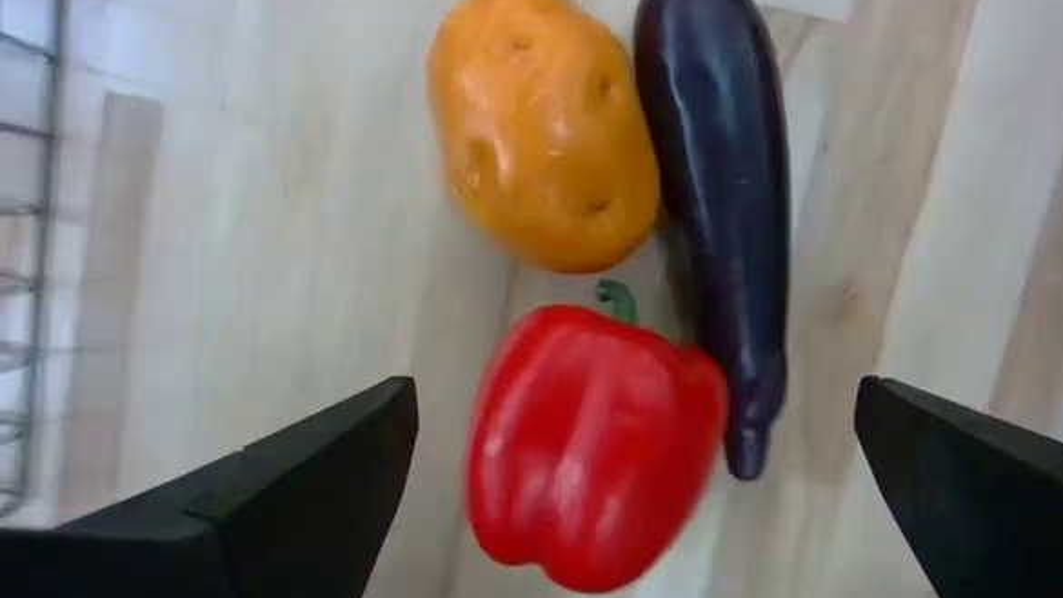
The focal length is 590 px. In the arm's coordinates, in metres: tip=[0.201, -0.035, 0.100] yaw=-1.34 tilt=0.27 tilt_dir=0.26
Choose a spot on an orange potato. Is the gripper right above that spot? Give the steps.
Orange potato: at (540, 124)
Going straight down, the gripper lands at: (628, 360)
Gap right in the picture ≈ -0.023 m
Gap up in the picture ≈ 0.063 m
Picture right, in the arm's axes = (cos(yaw), sin(yaw)) = (cos(-1.34), sin(-1.34)) = (0.229, -0.973)
Picture up, in the arm's axes = (-sin(yaw), cos(yaw)) = (0.973, 0.229)
Move = gap right × picture right + gap up × picture up = -0.023 × (0.229, -0.973) + 0.063 × (0.973, 0.229) = (0.056, 0.037) m
Target = tip + move = (0.201, -0.035) + (0.056, 0.037) = (0.257, 0.002) m
Distance to move = √(0.056² + 0.037²) = 0.067 m
Lined up (within 0.02 m)? 0.067 ≥ 0.02, so no
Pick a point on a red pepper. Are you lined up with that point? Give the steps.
Red pepper: at (591, 446)
Going straight down, the gripper lands at: (628, 360)
Gap right in the picture ≈ -0.009 m
Gap up in the picture ≈ -0.021 m
Picture right, in the arm's axes = (cos(yaw), sin(yaw)) = (cos(-1.34), sin(-1.34)) = (0.229, -0.973)
Picture up, in the arm's axes = (-sin(yaw), cos(yaw)) = (0.973, 0.229)
Move = gap right × picture right + gap up × picture up = -0.009 × (0.229, -0.973) + (-0.021) × (0.973, 0.229) = (-0.022, 0.004) m
Target = tip + move = (0.201, -0.035) + (-0.022, 0.004) = (0.179, -0.031) m
Distance to move = √((-0.022)² + 0.004²) = 0.022 m
Lined up (within 0.02 m)? 0.022 ≥ 0.02, so no
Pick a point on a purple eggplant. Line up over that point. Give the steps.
Purple eggplant: at (718, 186)
Going straight down, the gripper lands at: (628, 360)
Gap right in the picture ≈ 0.030 m
Gap up in the picture ≈ 0.048 m
Picture right, in the arm's axes = (cos(yaw), sin(yaw)) = (cos(-1.34), sin(-1.34)) = (0.229, -0.973)
Picture up, in the arm's axes = (-sin(yaw), cos(yaw)) = (0.973, 0.229)
Move = gap right × picture right + gap up × picture up = 0.030 × (0.229, -0.973) + 0.048 × (0.973, 0.229) = (0.054, -0.018) m
Target = tip + move = (0.201, -0.035) + (0.054, -0.018) = (0.255, -0.053) m
Distance to move = √(0.054² + (-0.018)²) = 0.057 m
Lined up before moving (within 0.02 m)? 0.057 ≥ 0.02, so no
